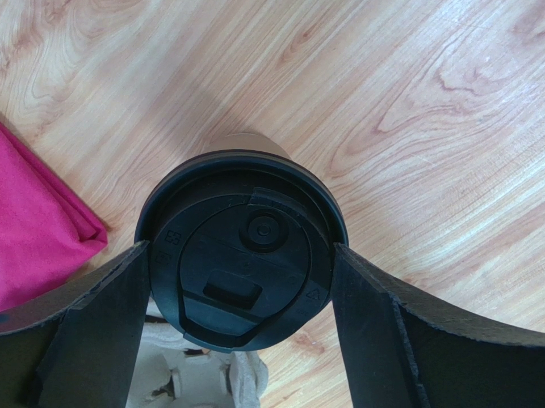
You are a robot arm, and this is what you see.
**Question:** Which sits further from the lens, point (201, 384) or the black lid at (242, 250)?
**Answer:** It's point (201, 384).

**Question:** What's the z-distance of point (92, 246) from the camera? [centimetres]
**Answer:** The depth is 24.6 cm.

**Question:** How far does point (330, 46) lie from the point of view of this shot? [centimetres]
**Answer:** Roughly 20.4 cm.

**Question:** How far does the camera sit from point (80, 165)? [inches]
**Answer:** It's 9.6 in away.

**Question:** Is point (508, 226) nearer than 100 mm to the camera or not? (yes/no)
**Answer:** No.

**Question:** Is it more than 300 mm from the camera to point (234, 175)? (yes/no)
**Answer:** No.

